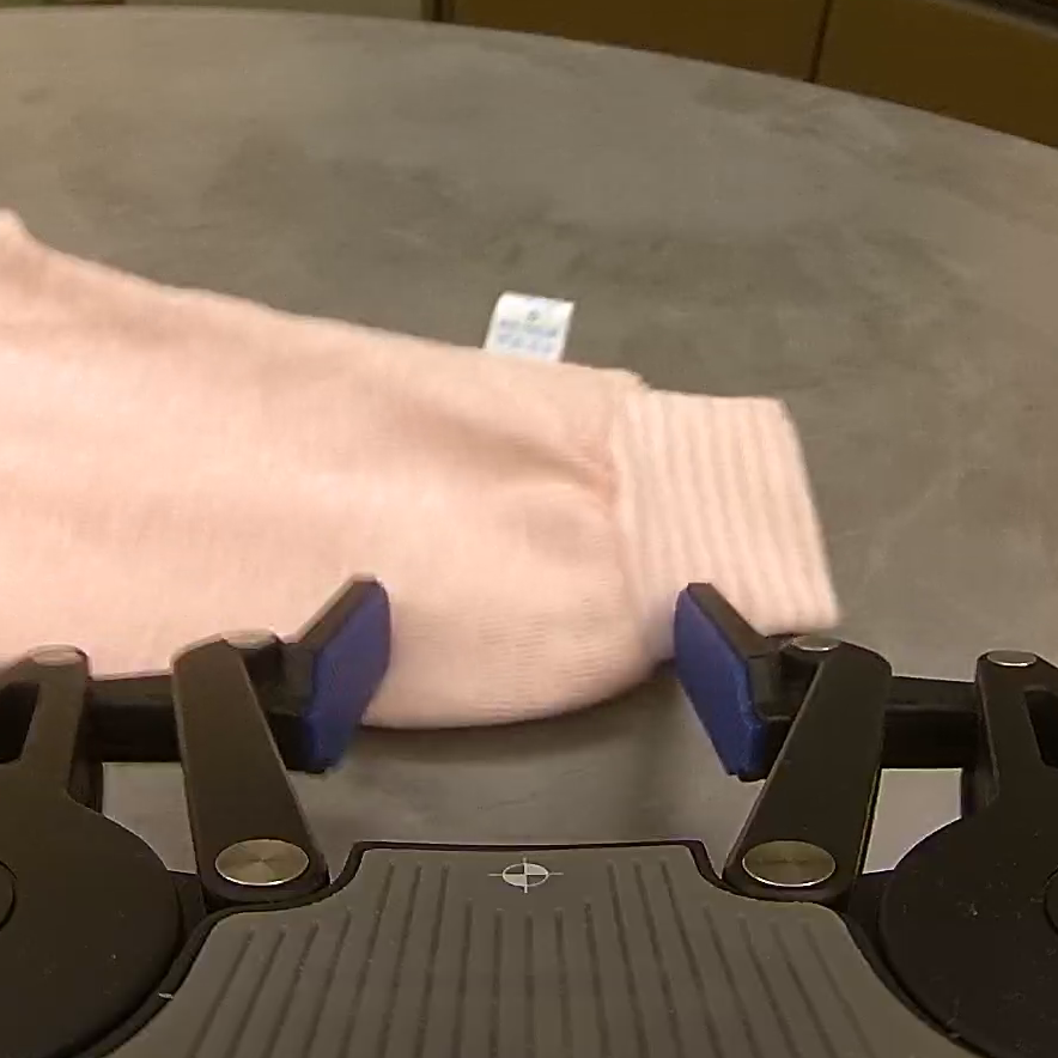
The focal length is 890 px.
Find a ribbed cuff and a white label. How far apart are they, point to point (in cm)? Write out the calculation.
Ribbed cuff: at (709, 486), depth ≈ 19.1 cm
White label: at (531, 324), depth ≈ 25.8 cm
Offset across the image ≈ 5.7 cm
Depth offset = 25.8 − 19.1 = 6.7 cm
Distance = √(offset across the image² + depth offset²) = √(5.7² + 6.7²) = 8.8 cm
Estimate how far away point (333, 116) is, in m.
0.375
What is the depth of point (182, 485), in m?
0.189
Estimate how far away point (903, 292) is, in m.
0.298
